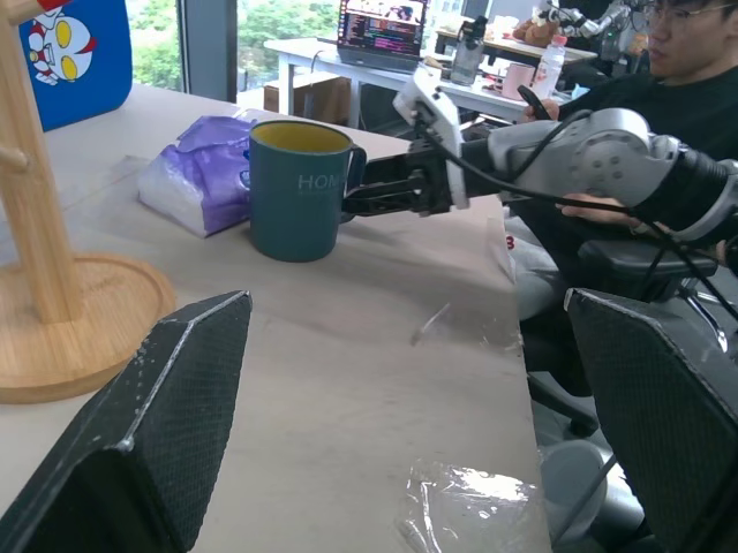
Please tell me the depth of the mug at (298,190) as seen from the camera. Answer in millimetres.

324

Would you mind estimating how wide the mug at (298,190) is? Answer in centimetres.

6.8

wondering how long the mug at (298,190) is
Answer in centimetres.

11.4

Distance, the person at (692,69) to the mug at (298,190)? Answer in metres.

0.906

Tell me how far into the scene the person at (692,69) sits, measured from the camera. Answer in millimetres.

848

